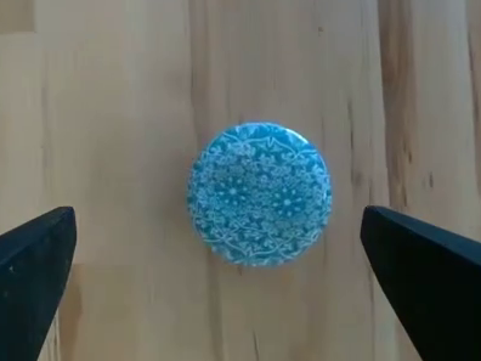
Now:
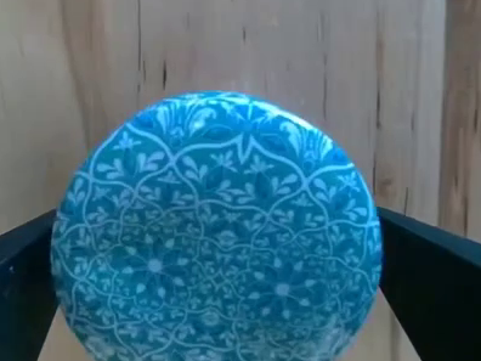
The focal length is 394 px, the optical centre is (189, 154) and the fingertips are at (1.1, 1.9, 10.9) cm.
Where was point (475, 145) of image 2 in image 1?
[405, 158]
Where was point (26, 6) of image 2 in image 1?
[169, 82]
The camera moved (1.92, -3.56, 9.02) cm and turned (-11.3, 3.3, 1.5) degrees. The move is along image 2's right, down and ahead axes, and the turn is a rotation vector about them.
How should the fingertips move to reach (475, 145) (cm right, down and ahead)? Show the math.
Same point in image 1: (405, 158)
Lens distortion: small
Corrected for the turn = (405, 158) rotated by (11.3, -3.3, -1.5) degrees = (379, 75)
Shift in x = 379 - 475 = -96 px
Pixels from centre = 379 - 189 = 190 px
Depth = (focal length * move right - pixels from centre * move ahead) / shift = (394 * 1.92 - 190 * 9.02) / (-96) = (756.48 - 1713.8) / (-96) = -957.32 / (-96) = 10.0 cm
Right of the camera = (x - centre x) * depth / focal length = (475 - 189) * 10.0 / 394 = 7.3 cm
Down from the camera = (y - centre y) * depth / focal length = (145 - 154) * 10.0 / 394 = -0.2 cm
Offset = (right, down, depth) - fingertips = (7.3, -0.2, 10.0) - (1.1, 1.9, 10.9) = (6.2, -2.1, -0.9) cm
Between the fingers? no
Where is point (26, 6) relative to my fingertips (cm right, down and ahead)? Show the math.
Same point in image 1: (169, 82)
Lens distortion: small
Corrected for the turn = (169, 82) rotated by (11.3, -3.3, -1.5) degrees = (141, -2)
Shift in x = 141 - 26 = 115 px
Pixels from centre = 141 - 189 = -48 px
Depth = (focal length * move right - pixels from centre * move ahead) / shift = (394 * 1.92 - (-48) * 9.02) / 115 = (756.48 - (-432.96)) / 115 = 1189.44 / 115 = 10.3 cm
Right of the camera = (x - centre x) * depth / focal length = (26 - 189) * 10.3 / 394 = -4.3 cm
Down from the camera = (y - centre y) * depth / focal length = (6 - 154) * 10.3 / 394 = -3.9 cm
Offset = (right, down, depth) - fingertips = (-4.3, -3.9, 10.3) - (1.1, 1.9, 10.9) = (-5.4, -5.8, -0.6) cm
Between the fingers? no
